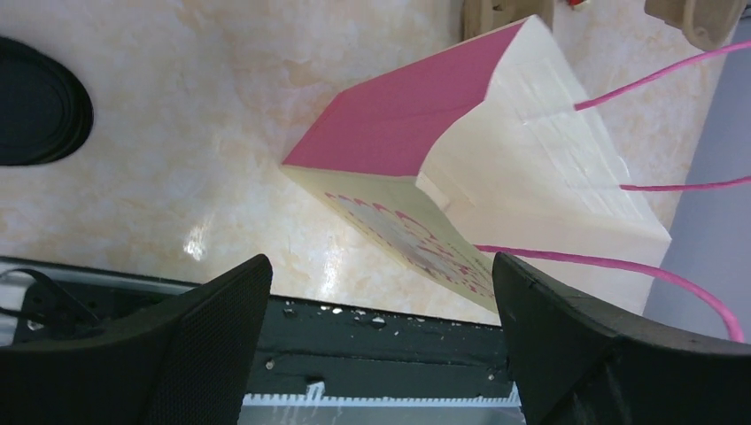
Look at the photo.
Input: With respect to the gripper, is the black lid at pixel <45, 102> located on the left or on the right?
Output: left
Input: Compute the distance along the gripper's forward axis from the finger tips to the black lid at pixel <45, 102>. Give it in cm.
Output: 16.7
